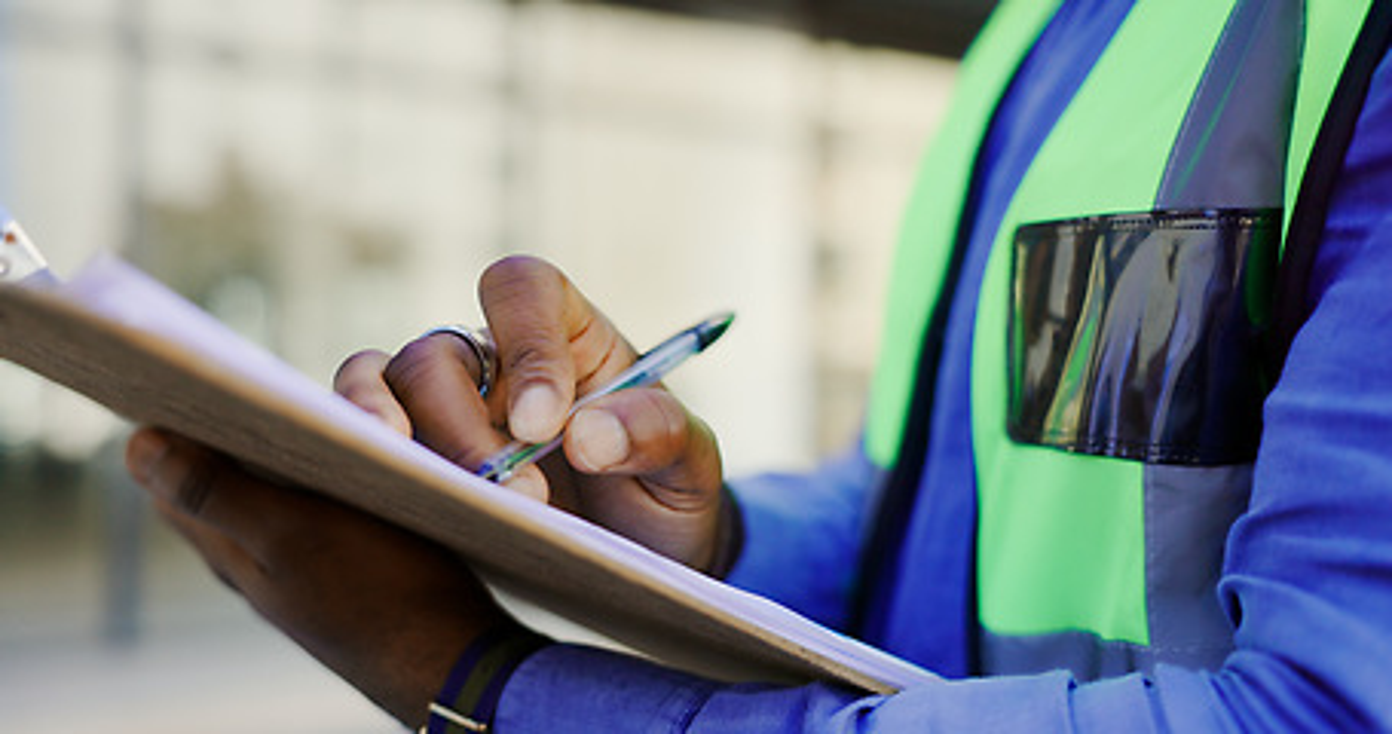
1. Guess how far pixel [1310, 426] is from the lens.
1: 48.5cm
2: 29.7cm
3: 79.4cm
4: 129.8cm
1
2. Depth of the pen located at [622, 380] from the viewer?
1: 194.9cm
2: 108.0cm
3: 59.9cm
3
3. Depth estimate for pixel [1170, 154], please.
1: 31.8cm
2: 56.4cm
2
